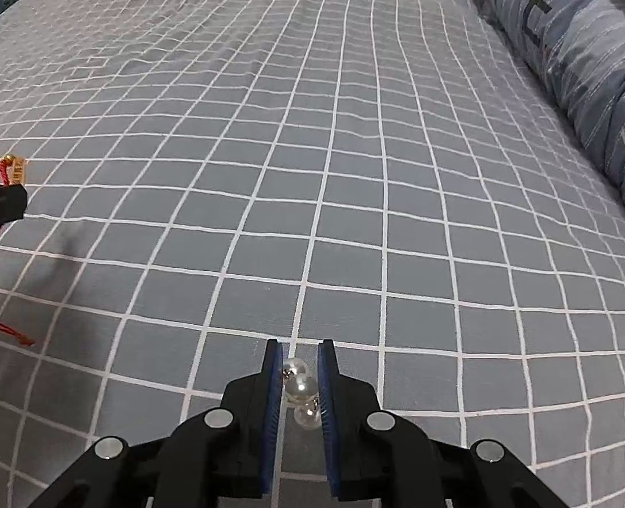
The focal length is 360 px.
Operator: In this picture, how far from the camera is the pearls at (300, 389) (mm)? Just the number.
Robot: 113
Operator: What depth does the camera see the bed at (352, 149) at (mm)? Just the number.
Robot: 309
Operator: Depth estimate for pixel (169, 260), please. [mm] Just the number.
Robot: 211
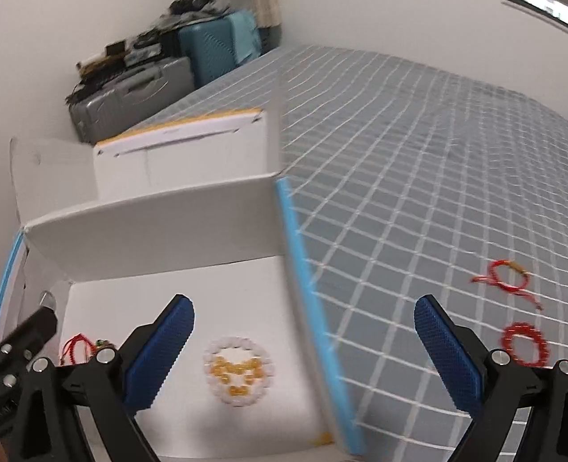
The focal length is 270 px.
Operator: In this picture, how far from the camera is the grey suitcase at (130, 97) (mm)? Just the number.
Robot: 688
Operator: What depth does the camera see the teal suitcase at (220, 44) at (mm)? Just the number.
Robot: 862
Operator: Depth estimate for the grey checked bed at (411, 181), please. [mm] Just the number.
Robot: 431
